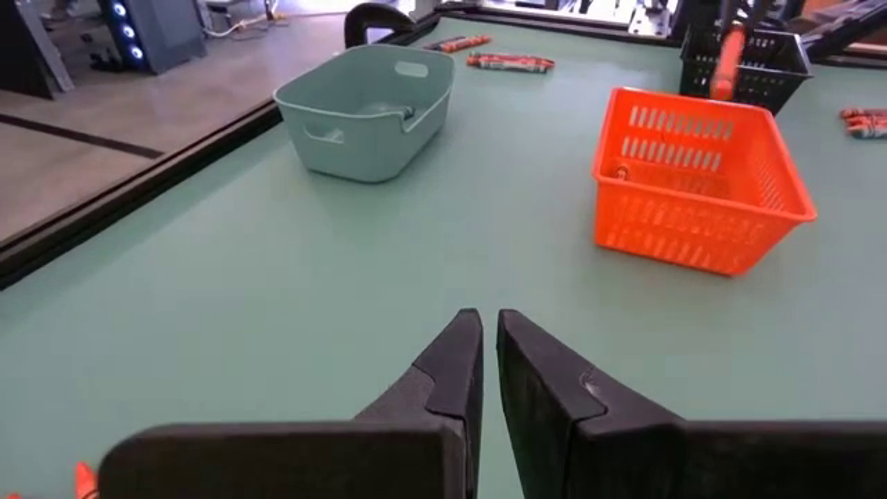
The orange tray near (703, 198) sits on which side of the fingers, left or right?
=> right
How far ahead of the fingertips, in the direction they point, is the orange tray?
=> 15.8cm
